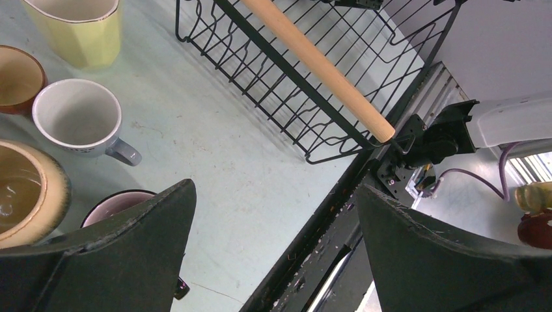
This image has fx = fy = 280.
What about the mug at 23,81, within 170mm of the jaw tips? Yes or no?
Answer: No
